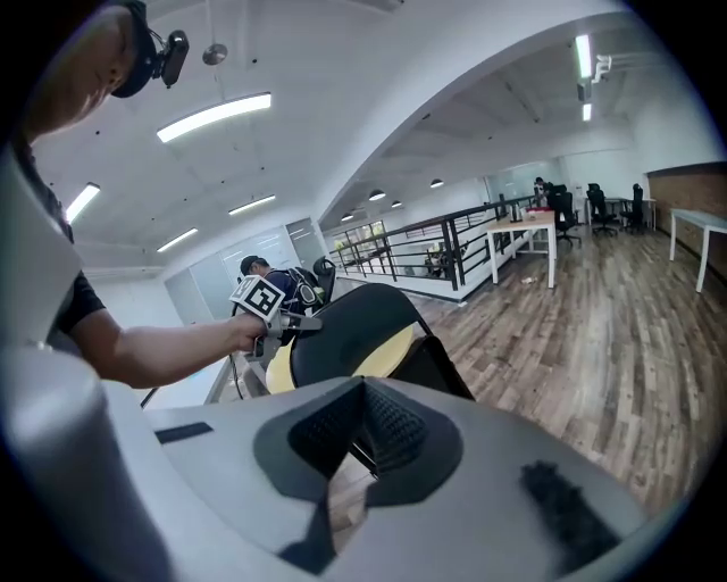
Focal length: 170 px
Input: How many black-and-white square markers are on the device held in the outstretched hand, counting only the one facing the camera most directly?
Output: One marker faces the camera most directly.
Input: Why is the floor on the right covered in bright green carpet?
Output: It isn't green carpet; the floor there has a wood-plank look in brown and grey tones.
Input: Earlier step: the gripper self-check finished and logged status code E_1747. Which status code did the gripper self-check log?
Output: E_1747
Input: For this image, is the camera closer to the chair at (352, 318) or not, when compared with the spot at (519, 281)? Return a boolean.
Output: true
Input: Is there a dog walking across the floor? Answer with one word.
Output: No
